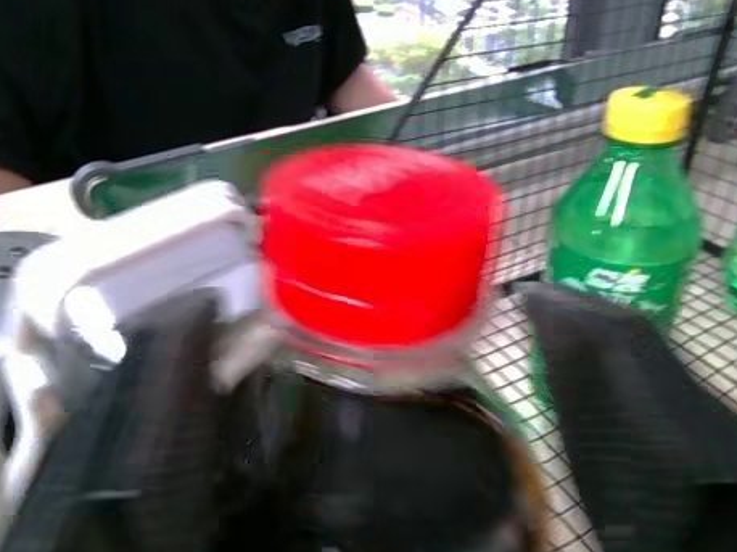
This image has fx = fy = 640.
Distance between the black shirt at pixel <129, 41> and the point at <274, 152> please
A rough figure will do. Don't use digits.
Eleven inches.
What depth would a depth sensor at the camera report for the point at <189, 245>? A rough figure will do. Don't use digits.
Five inches.
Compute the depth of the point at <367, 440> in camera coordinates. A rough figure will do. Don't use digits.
Three inches.
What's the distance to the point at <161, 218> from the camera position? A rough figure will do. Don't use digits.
Five inches.
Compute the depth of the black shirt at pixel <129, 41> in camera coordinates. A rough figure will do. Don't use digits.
Twenty-five inches.
